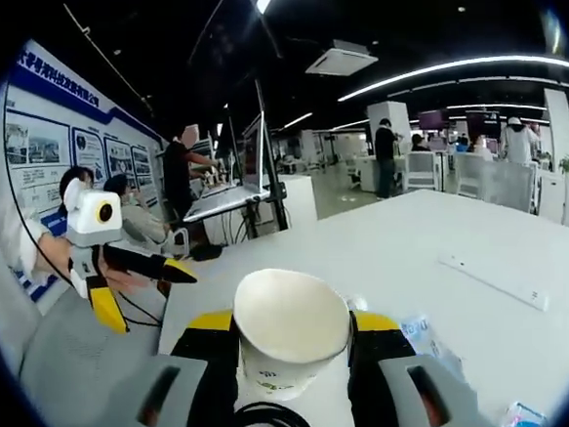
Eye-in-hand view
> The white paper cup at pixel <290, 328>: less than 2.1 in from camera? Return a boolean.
False
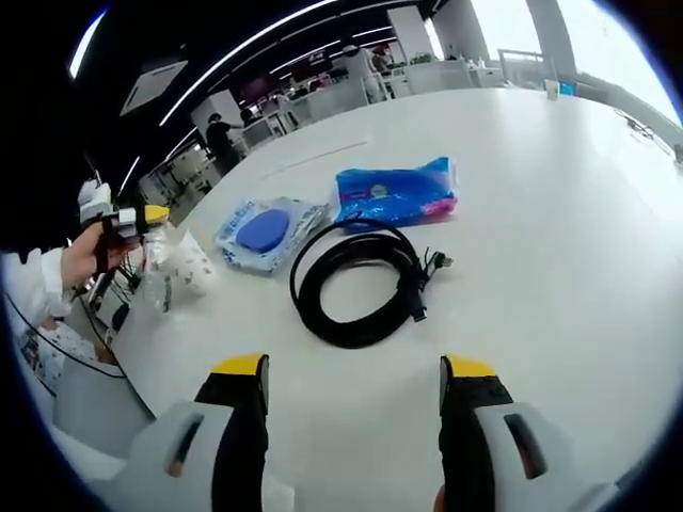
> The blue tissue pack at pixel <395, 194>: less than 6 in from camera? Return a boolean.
False
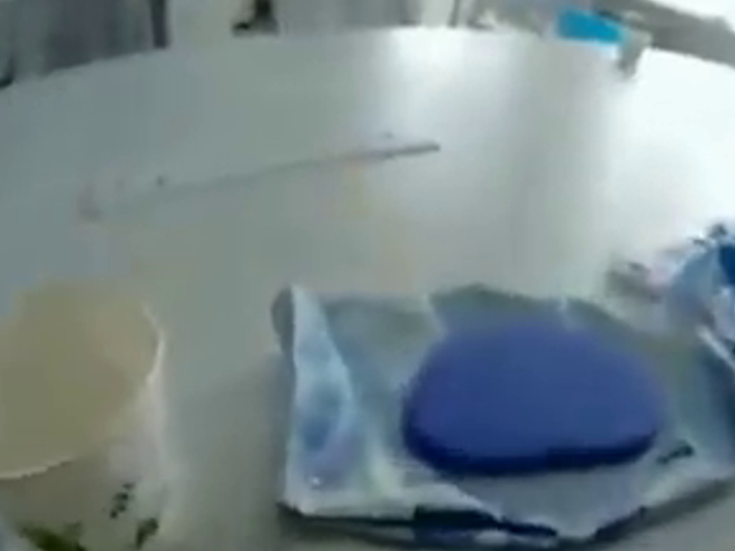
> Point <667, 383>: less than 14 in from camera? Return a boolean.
True
